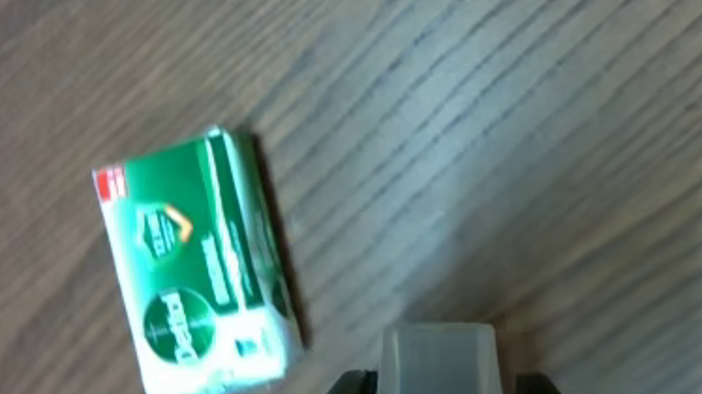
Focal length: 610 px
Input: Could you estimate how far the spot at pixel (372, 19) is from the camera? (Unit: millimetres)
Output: Approximately 225 mm.
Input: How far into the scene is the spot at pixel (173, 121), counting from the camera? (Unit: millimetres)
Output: Somewhere near 250 mm.
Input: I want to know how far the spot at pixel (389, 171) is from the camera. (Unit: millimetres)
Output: About 227 mm.
